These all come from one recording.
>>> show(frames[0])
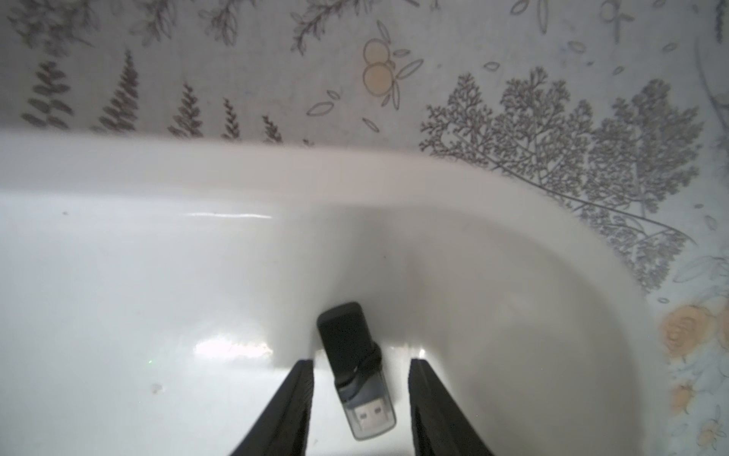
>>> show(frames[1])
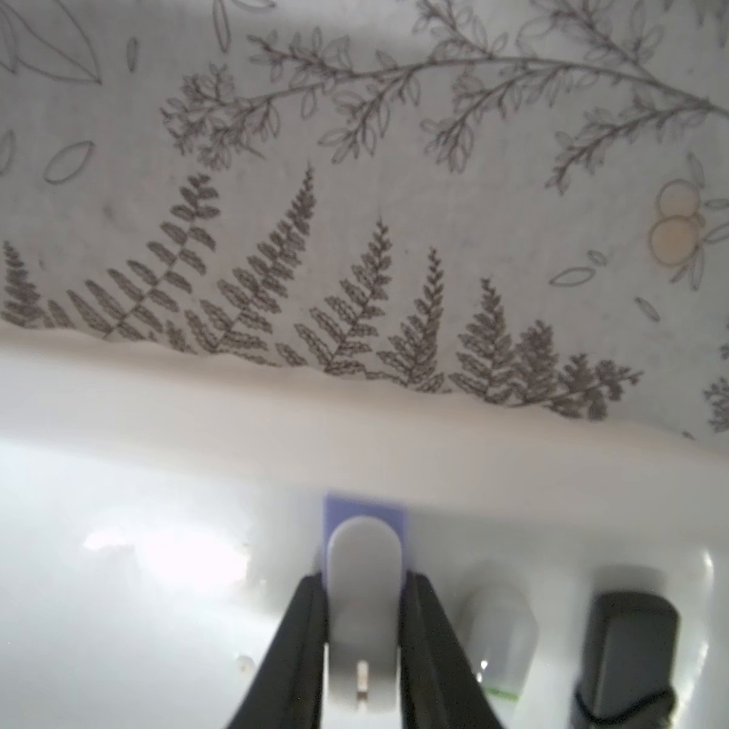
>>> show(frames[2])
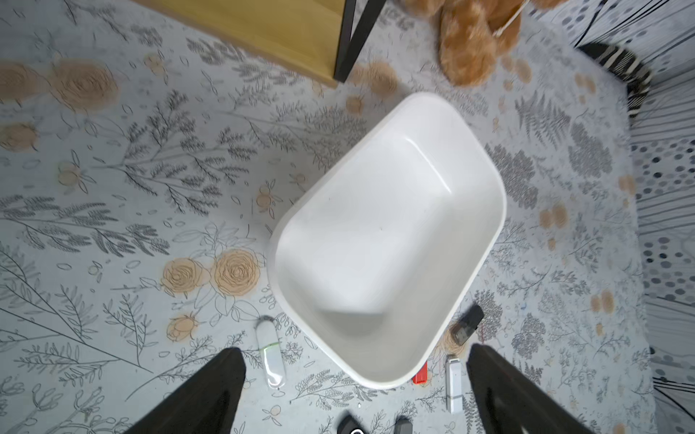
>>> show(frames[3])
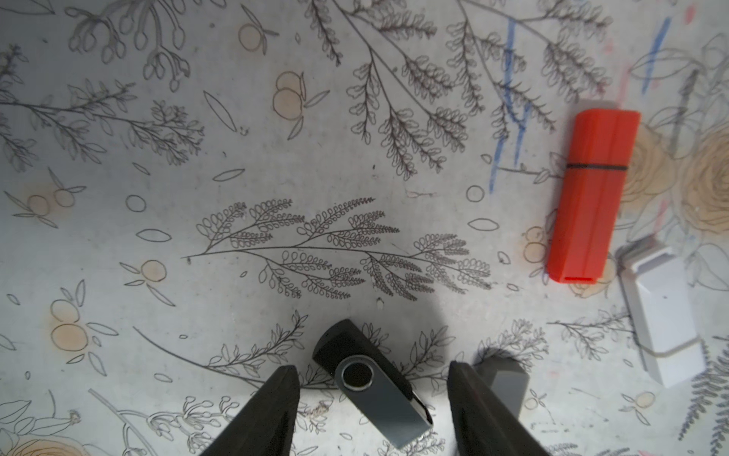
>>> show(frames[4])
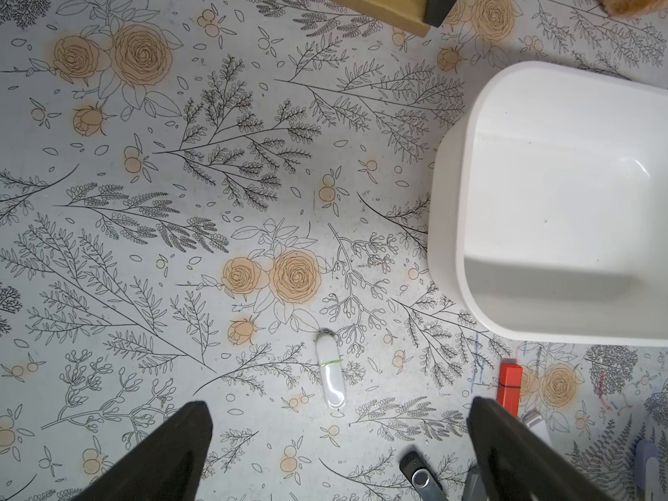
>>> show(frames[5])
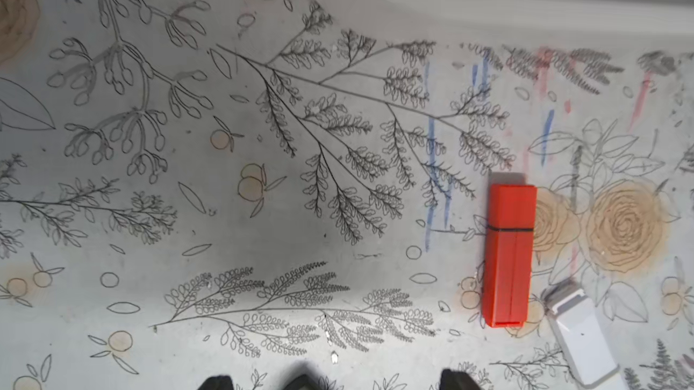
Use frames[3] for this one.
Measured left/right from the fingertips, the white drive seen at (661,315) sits 11.0 cm right.
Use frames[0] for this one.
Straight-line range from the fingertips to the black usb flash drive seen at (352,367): 0.4 cm.
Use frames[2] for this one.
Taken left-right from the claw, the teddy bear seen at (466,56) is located 15.0 cm right.
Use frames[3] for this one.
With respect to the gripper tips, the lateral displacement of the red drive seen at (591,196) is 7.5 cm right.
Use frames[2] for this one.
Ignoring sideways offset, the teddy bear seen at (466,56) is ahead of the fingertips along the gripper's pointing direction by 30.0 cm.
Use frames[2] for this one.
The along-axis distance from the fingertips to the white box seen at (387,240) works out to 17.6 cm.
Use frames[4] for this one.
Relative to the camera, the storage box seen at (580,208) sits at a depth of 25.2 cm.
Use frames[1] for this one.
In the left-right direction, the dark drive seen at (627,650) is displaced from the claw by 5.9 cm right.
